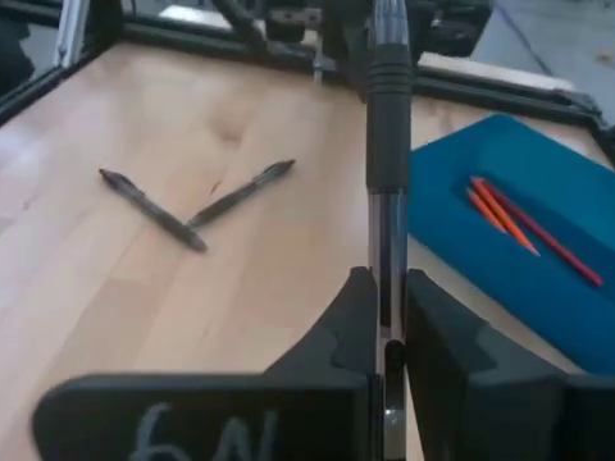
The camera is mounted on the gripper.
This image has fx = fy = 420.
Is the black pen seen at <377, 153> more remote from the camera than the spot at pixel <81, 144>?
no

